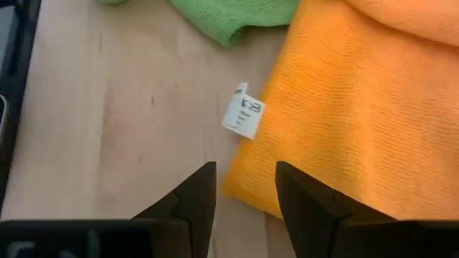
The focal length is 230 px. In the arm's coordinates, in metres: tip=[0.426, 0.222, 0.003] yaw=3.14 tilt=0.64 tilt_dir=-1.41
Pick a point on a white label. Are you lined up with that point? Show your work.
White label: pixel (244, 114)
Going straight down, the gripper lands at: (251, 171)
Gap right in the image ~ -0.003 m
Gap up in the image ~ 0.029 m
Image right, in the arm's axes = (cos(yaw), sin(yaw)) = (cos(3.14), sin(3.14)) = (-1.000, 0.002)
Image up, in the arm's axes = (-sin(yaw), cos(yaw)) = (-0.002, -1.000)
Move = gap right * image right + gap up * image up = -0.003 * (-1.000, 0.002) + 0.029 * (-0.002, -1.000) = (0.003, -0.029) m
Goal = tip + move = (0.426, 0.222) + (0.003, -0.029) = (0.429, 0.193) m
Distance to move = sqrt(0.003**2 + (-0.029)**2) = 0.029 m
Lined up (within 0.02 m)? 0.029 >= 0.02, so no
